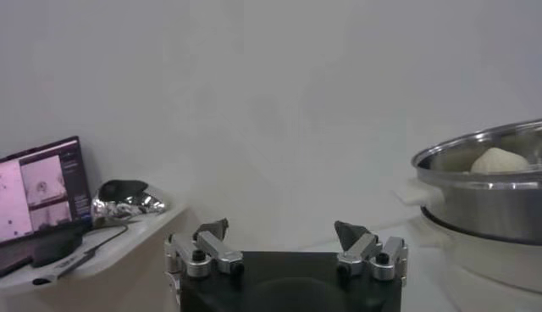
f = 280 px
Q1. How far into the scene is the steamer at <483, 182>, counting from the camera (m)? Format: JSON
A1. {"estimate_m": 0.285}

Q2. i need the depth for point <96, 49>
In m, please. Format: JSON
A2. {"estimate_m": 0.687}

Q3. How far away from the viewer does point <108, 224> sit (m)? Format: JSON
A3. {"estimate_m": 0.647}

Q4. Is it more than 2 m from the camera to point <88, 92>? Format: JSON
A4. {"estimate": false}

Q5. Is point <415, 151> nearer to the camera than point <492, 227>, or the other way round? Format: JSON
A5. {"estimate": "point <492, 227>"}

